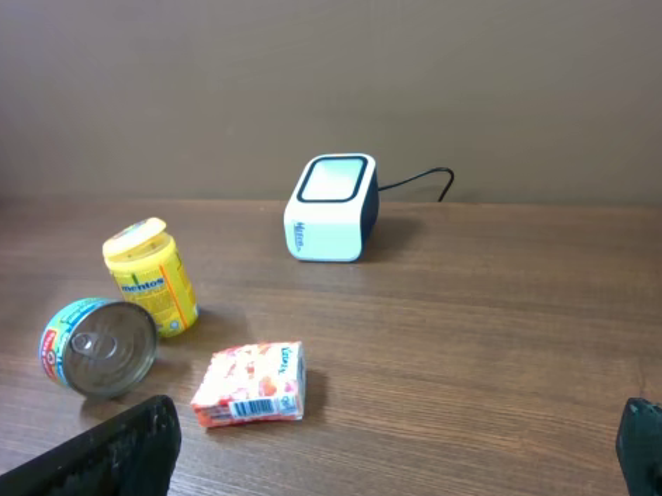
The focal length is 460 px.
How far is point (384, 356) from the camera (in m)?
0.371
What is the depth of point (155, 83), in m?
0.678
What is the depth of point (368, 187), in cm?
51.8
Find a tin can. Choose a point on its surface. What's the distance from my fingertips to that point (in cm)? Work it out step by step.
Where the fingertips would meet: at (398, 418), depth: about 9.5 cm
Tin can: at (99, 336), depth: about 33.7 cm
Ahead = object depth - fingertip depth = 33.7 - 9.5 = 24.2 cm
Right of the fingertips: about -22.3 cm
Down from the fingertips: about 2.9 cm
Straight-line distance = sqrt(ahead^2 + right^2 + down^2) = sqrt(24.2^2 + (-22.3)^2 + 2.9^2) = 33.0 cm
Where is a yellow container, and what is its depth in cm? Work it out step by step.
Position in the image: (142, 259)
Edge pixels: (128, 227), (180, 332)
Size in the image = sqrt((180 - 128)^2 + (332 - 227)^2) = 117 px
Actual size: about 10.3 cm
Depth = focal length * actual size / size in the image = 460 * 10.3 / 117 = 40.5 cm
